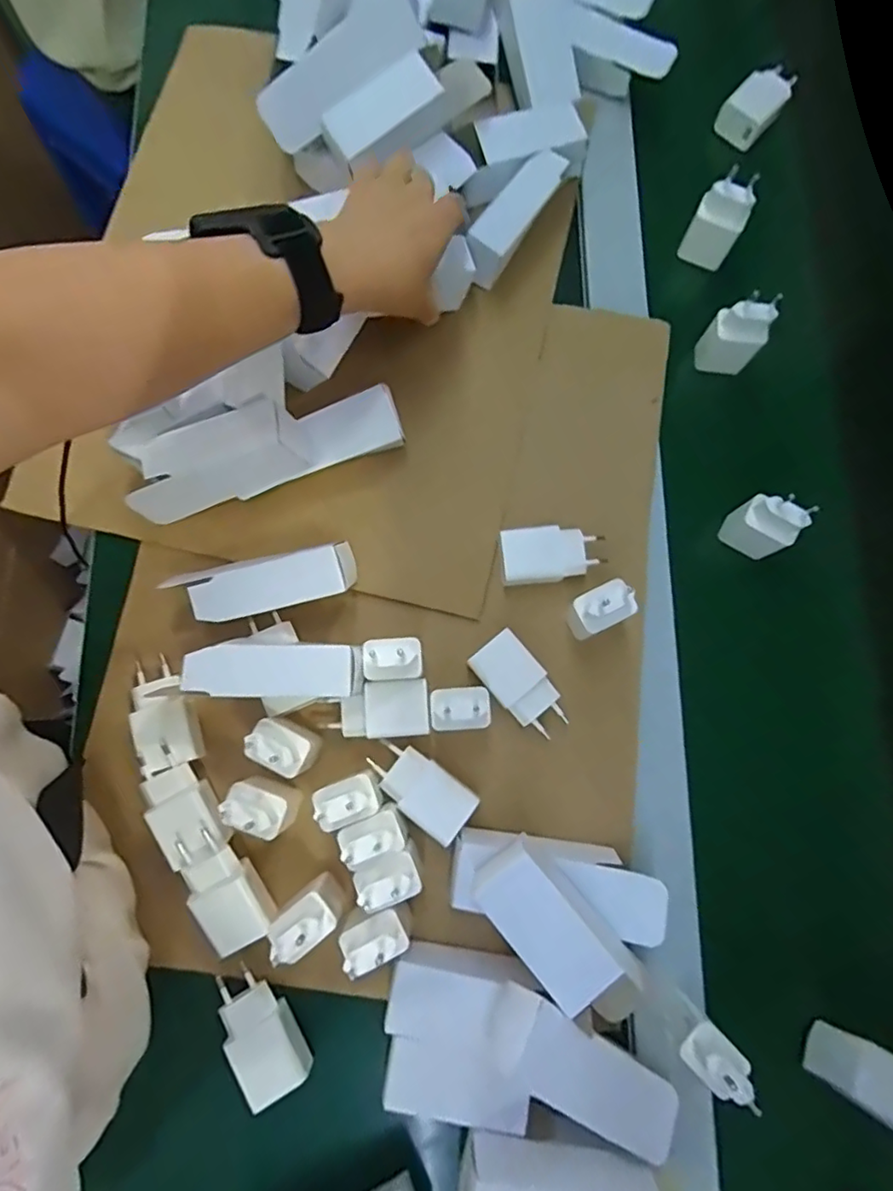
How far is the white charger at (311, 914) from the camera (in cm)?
36.7
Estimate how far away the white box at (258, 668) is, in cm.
38.1
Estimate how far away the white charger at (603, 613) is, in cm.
40.4
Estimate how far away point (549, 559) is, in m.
0.42
